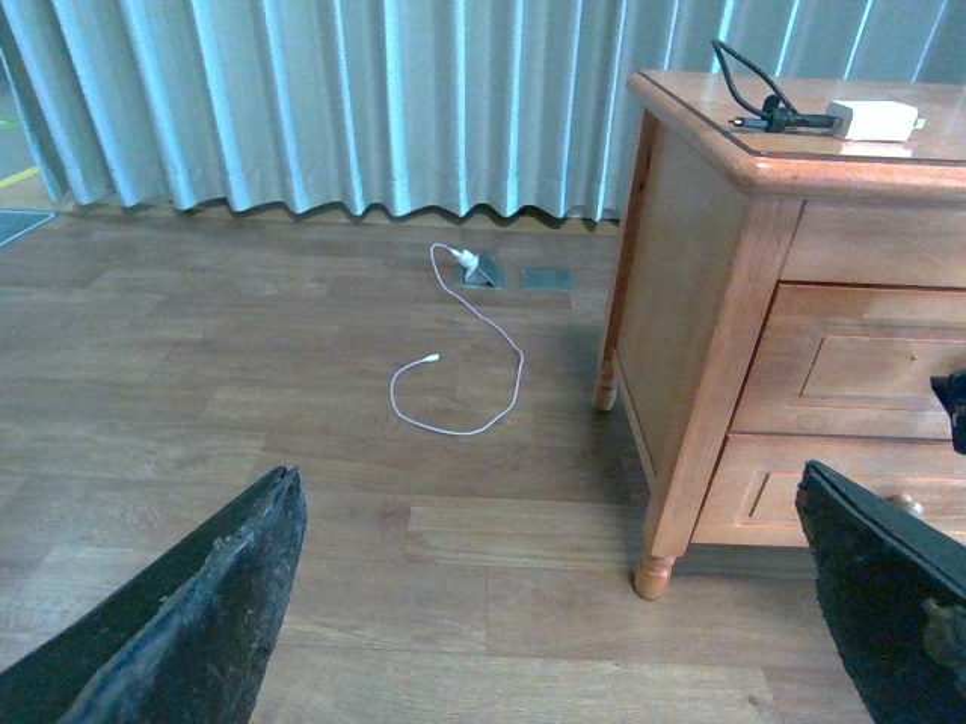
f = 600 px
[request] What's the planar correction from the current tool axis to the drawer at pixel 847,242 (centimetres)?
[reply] right: 25.7 centimeters / down: 6.7 centimeters
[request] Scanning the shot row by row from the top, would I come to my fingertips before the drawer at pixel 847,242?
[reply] no
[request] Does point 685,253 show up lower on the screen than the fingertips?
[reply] no
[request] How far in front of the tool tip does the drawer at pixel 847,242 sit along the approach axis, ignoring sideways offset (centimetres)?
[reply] roughly 34.3 centimeters
